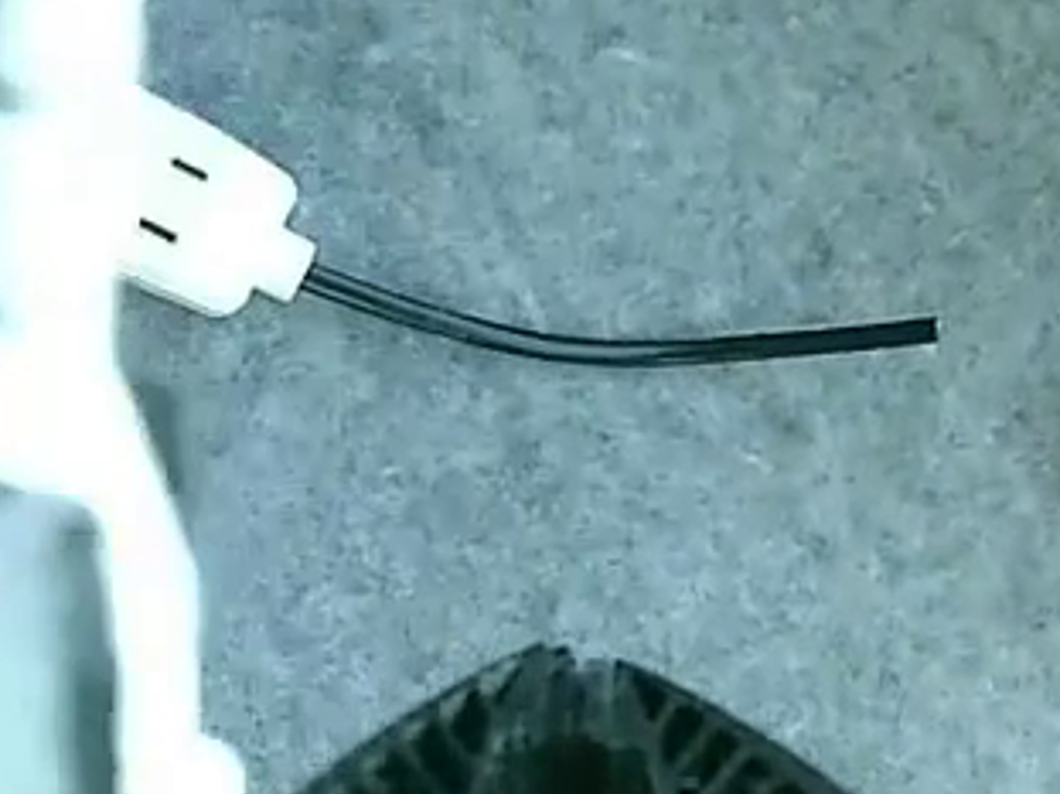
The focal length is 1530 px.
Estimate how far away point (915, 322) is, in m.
0.335
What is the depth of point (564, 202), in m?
0.307
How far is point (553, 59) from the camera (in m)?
0.305
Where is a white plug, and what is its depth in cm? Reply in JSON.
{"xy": [216, 240], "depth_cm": 26.6}
